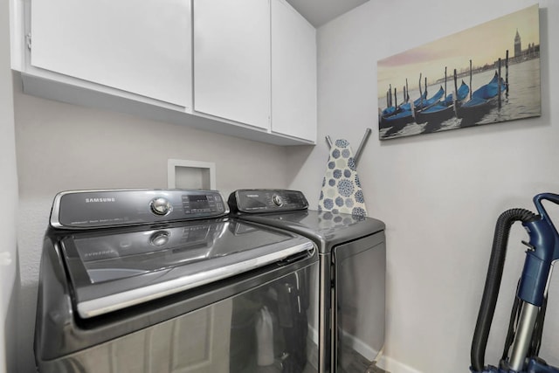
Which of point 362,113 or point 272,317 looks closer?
point 272,317

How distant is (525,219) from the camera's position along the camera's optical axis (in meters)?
0.90

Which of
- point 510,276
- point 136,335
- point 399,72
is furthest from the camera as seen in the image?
point 399,72

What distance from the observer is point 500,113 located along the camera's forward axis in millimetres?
1090

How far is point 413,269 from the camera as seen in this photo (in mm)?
1369

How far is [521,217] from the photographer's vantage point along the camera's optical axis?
2.99 feet

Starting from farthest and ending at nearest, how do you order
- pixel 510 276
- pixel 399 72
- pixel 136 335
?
1. pixel 399 72
2. pixel 510 276
3. pixel 136 335

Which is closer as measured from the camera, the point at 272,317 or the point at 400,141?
the point at 272,317

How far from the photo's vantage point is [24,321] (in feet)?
2.78

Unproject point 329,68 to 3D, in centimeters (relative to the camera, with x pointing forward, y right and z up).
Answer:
(173, 39, 91)

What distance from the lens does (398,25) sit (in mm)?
1413

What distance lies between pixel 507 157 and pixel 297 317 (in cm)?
125

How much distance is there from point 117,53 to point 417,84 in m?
1.50

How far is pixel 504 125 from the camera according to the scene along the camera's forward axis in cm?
110

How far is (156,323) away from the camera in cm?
43

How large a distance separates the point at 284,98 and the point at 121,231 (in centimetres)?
117

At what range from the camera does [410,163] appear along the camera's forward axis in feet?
4.54

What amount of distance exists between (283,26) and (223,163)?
0.98 meters

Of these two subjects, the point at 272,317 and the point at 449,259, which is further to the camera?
the point at 449,259

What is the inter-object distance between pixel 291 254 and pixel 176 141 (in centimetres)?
100

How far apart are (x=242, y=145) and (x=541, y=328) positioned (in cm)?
177

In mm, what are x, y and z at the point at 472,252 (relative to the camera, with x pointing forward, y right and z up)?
(1183, 1020, -345)

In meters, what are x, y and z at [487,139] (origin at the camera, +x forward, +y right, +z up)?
(1.14, 1.06, 0.24)
